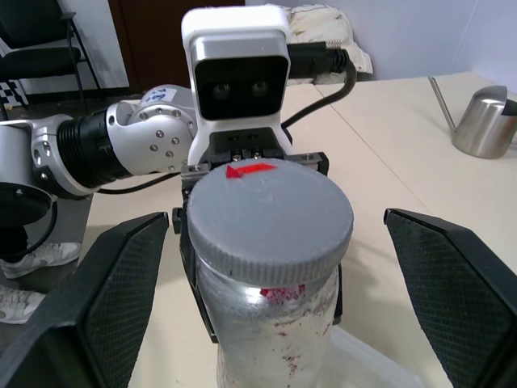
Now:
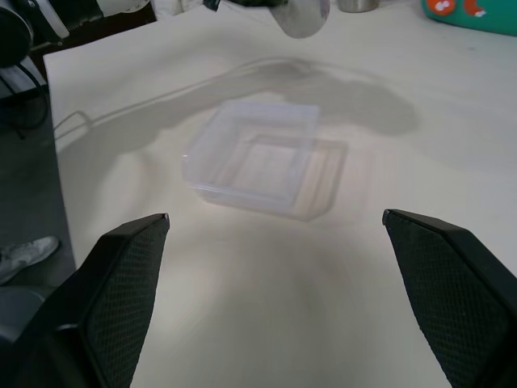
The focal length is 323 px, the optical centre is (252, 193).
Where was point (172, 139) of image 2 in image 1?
hidden
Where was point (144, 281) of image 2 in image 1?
on the gripper
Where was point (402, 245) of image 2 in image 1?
on the gripper
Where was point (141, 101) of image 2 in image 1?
hidden
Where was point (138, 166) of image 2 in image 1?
[164, 328]
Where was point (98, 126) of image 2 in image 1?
hidden
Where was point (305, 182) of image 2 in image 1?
out of view
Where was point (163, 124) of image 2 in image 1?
hidden
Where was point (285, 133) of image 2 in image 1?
[362, 352]
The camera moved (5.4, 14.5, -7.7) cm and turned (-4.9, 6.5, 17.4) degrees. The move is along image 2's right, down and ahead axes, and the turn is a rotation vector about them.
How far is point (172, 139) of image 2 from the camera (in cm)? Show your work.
In image 1: hidden, so can't triangulate
Estimated depth ≈ 38.1 cm
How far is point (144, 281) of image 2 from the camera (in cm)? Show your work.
In image 1: it moves with the camera, so can't triangulate
Estimated depth ≈ 8.0 cm
